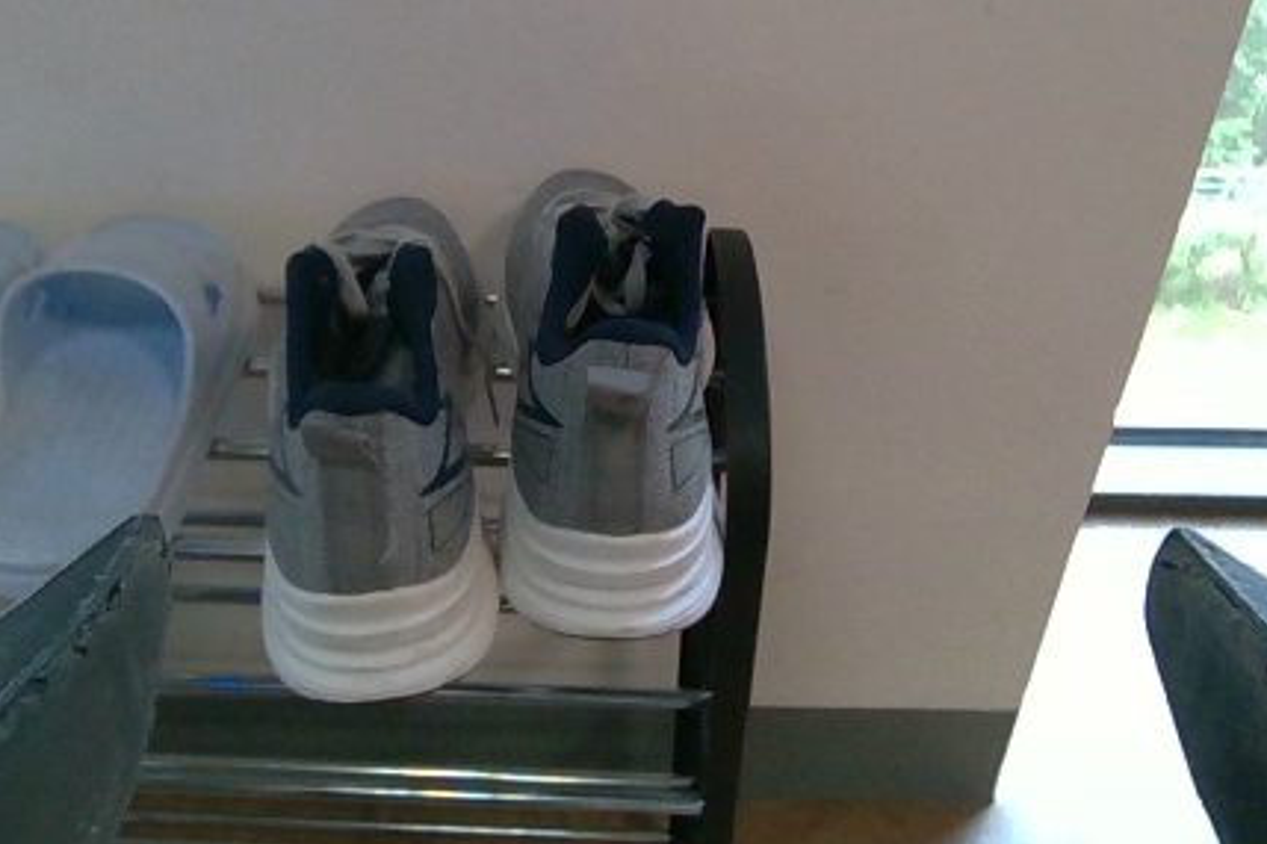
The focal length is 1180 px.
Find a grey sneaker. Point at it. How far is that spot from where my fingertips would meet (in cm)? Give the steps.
Where the fingertips would meet: pixel (657, 558), depth ≈ 10.0 cm
Grey sneaker: pixel (376, 573), depth ≈ 40.6 cm
Ahead = object depth - fingertip depth = 40.6 - 10.0 = 30.6 cm
Right of the fingertips ≈ -7.3 cm
Down from the fingertips ≈ 7.4 cm
Straight-line distance = sqrt(ahead^2 + right^2 + down^2) = sqrt(30.6^2 + (-7.3)^2 + 7.4^2) = 32.3 cm
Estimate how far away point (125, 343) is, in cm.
55.0
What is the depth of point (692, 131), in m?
0.586
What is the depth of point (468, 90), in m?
0.578
